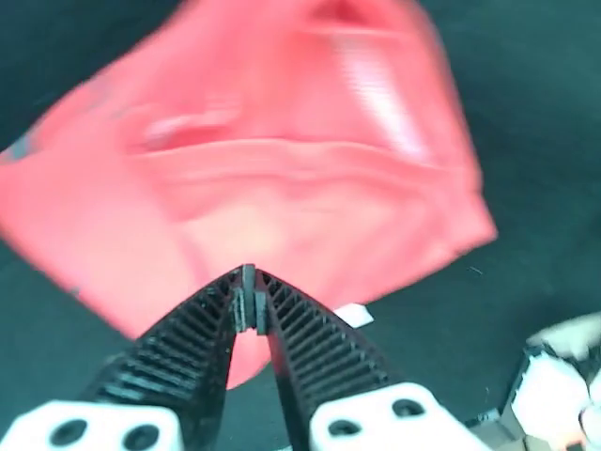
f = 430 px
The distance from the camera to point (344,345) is 94 millimeters.
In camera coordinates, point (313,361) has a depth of 90 millimeters.
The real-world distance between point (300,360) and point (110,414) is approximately 38 millimeters.
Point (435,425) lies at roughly 73 millimeters from the camera.
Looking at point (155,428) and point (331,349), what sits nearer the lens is point (155,428).
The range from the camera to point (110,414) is 72 millimeters.
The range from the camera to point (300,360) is 91 millimeters.
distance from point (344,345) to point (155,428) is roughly 42 millimeters
